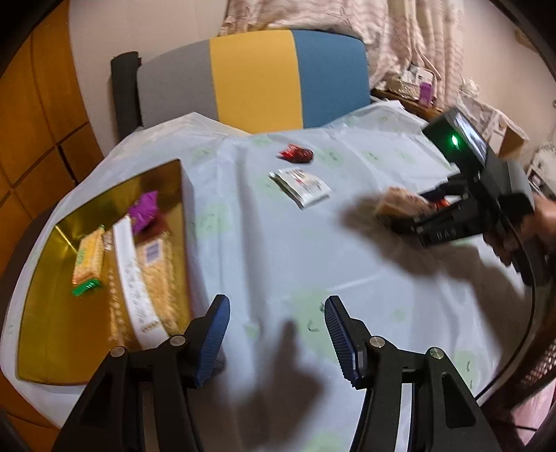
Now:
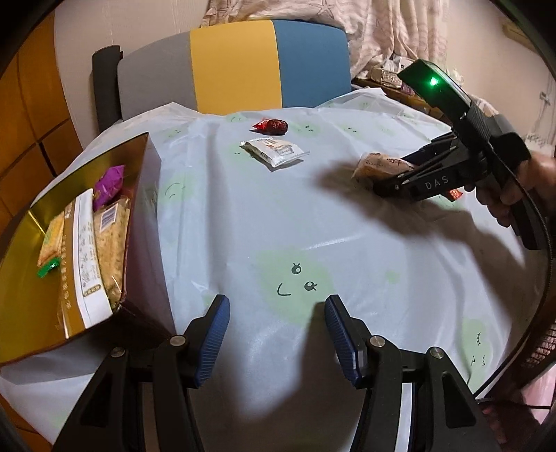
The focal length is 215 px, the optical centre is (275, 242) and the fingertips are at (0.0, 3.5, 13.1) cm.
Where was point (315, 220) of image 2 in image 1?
[339, 261]
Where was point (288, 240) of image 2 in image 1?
[317, 281]
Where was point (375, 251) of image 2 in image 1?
[389, 291]
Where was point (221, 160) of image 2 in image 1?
[252, 191]
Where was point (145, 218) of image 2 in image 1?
[189, 254]
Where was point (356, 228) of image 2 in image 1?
[374, 269]
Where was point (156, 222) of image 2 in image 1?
[197, 256]
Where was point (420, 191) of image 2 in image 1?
[432, 240]
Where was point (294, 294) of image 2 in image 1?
[321, 330]
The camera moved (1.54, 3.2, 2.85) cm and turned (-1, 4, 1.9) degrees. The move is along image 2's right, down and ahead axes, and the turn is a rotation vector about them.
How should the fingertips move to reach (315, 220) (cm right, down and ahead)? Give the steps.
In image 1: (339, 261)
Lens distortion: small
With the camera's turn undone = (339, 261) rotated by (1, -4, -1.9) degrees = (323, 255)
Disparity in y = 255 - 220 = 35 px
Pixels from centre = 255 - 242 = 13 px
Depth = (focal length * move down - pixels from centre * move ahead) / disparity = (215 * 3.2 - 13 * 2.85) / 35 = (688 - 37.05) / 35 = 650.95 / 35 = 18.6 cm
Right of the camera = (x - centre x) * depth / focal length = (315 - 275) * 18.6 / 215 = 3.5 cm
Down from the camera = (y - centre y) * depth / focal length = (220 - 242) * 18.6 / 215 = -1.9 cm
From the fingertips = (right, down, depth) - fingertips = (3.5, -1.9, 18.6) - (0.0, 3.5, 13.1) = (3.5, -5.4, 5.5) cm
Between the fingers? no
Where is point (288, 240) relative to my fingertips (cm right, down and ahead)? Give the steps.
In image 1: (317, 281)
Lens distortion: small
With the camera's turn undone = (317, 281) rotated by (1, -4, -1.9) degrees = (303, 276)
Disparity in y = 276 - 240 = 36 px
Pixels from centre = 276 - 242 = 34 px
Depth = (focal length * move down - pixels from centre * move ahead) / disparity = (215 * 3.2 - 34 * 2.85) / 36 = (688 - 96.9) / 36 = 591.1 / 36 = 16.4 cm
Right of the camera = (x - centre x) * depth / focal length = (288 - 275) * 16.4 / 215 = 1.0 cm
Down from the camera = (y - centre y) * depth / focal length = (240 - 242) * 16.4 / 215 = -0.2 cm
From the fingertips = (right, down, depth) - fingertips = (1.0, -0.2, 16.4) - (0.0, 3.5, 13.1) = (1.0, -3.7, 3.3) cm
Between the fingers? no
